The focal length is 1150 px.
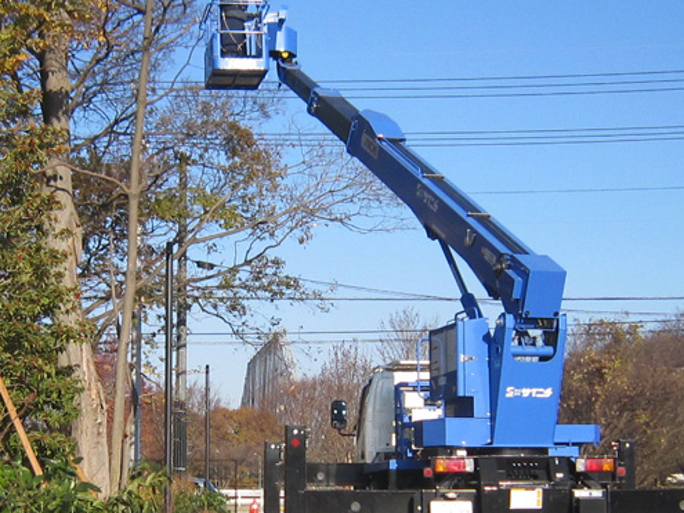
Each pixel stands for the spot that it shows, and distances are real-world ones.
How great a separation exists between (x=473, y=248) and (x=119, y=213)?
39.1ft

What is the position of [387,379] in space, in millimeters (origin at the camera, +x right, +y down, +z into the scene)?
(642, 1741, 16508)

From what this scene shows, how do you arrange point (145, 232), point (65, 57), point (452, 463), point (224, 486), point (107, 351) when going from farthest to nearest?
point (224, 486) > point (107, 351) > point (145, 232) > point (65, 57) > point (452, 463)

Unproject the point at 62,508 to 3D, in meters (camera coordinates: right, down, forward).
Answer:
(-1.81, 1.63, 7.48)

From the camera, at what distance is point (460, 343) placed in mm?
12156

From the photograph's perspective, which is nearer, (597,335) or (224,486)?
(597,335)

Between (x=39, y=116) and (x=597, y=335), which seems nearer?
(x=39, y=116)

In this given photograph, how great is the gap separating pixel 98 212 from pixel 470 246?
39.8 feet

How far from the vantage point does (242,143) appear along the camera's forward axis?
73.7 feet

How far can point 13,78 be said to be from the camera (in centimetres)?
1344

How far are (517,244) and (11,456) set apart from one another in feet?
18.5

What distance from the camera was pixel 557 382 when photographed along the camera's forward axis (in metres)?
12.0

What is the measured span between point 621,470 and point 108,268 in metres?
13.3

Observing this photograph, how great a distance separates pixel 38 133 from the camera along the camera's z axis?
477 inches

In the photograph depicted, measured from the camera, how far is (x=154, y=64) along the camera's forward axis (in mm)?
20562

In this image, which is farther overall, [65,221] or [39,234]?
[65,221]

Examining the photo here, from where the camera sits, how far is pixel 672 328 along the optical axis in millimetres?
50096

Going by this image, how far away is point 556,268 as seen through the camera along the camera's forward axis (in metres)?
11.8

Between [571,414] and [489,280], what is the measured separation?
1082 inches

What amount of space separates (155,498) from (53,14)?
6.65 meters

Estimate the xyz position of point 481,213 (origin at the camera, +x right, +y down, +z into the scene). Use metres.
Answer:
(1.55, -0.48, 12.91)

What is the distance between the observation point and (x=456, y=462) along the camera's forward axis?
11868mm

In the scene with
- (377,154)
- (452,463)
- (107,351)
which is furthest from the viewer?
(107,351)
